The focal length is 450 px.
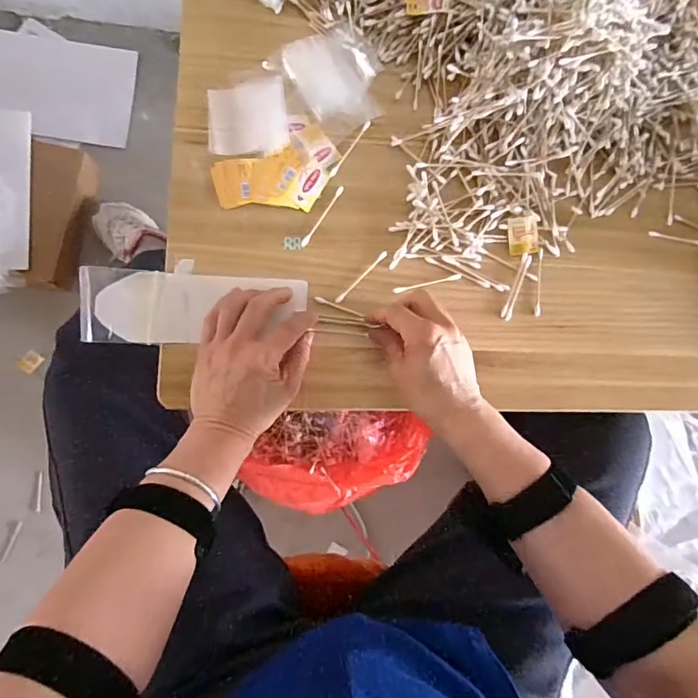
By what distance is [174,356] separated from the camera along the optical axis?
41.6 centimetres

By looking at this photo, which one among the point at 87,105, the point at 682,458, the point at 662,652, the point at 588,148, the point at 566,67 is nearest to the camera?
the point at 662,652

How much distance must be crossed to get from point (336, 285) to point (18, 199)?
2.904 ft

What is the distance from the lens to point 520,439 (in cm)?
36.3

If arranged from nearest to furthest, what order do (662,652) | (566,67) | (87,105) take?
(662,652)
(566,67)
(87,105)

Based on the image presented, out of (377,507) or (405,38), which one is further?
(377,507)

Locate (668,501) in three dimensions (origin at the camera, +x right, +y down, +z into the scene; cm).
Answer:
(67.6, 32.1, 99.6)

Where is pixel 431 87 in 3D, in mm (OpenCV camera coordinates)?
(91, -291, 482)

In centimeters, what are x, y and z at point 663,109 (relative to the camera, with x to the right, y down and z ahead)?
(36.7, -28.1, 52.1)

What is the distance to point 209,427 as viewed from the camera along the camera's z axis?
36.9 centimetres

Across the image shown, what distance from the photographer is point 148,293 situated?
1.319 ft

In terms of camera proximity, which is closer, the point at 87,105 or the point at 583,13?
the point at 583,13

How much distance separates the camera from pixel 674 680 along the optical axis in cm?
28.8

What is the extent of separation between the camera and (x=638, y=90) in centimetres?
49.3

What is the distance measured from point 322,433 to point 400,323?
506 millimetres

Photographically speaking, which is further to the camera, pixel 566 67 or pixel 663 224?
pixel 663 224

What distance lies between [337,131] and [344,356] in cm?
23.0

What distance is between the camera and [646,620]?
30.7 centimetres

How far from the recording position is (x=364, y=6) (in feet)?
1.498

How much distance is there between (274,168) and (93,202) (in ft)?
2.345

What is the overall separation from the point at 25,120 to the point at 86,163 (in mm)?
135

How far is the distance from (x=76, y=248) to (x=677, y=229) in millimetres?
1082

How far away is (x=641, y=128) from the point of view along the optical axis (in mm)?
522
